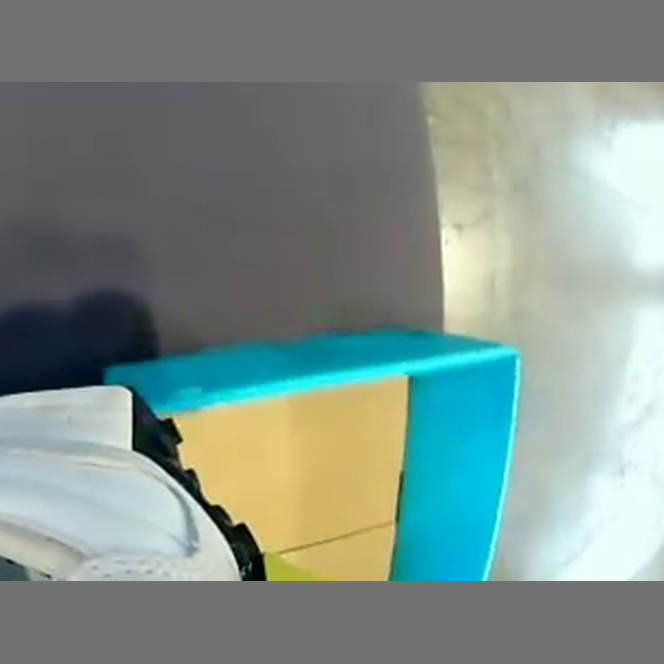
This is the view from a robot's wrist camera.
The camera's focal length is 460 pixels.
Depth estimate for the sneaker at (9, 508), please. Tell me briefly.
5.8 centimetres or so.
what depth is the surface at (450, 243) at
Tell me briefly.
The depth is 149.6 centimetres.
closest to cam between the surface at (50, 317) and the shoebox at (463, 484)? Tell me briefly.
The surface at (50, 317).
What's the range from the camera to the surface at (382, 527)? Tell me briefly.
Around 47.6 centimetres.
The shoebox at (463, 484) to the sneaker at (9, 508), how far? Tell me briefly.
The distance is about 40.0 centimetres.
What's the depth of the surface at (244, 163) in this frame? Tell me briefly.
I'd estimate 36.8 centimetres.
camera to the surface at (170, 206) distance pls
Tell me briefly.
It's 34.3 centimetres away.
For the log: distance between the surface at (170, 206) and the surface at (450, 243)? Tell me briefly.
About 128.4 centimetres.
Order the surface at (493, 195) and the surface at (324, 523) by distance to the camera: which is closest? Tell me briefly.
The surface at (324, 523), it seems.
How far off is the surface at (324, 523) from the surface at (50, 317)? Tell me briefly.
Best guess: 32.8 centimetres.
